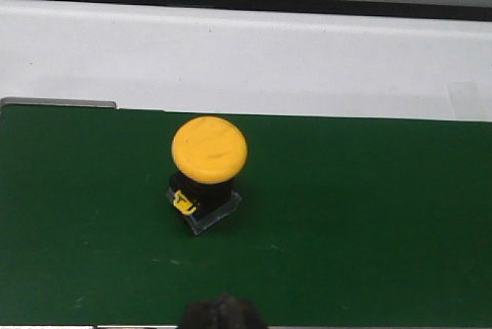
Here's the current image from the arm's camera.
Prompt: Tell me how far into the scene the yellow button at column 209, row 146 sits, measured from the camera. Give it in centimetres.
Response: 25.6

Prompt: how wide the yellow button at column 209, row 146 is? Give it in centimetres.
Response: 3.9

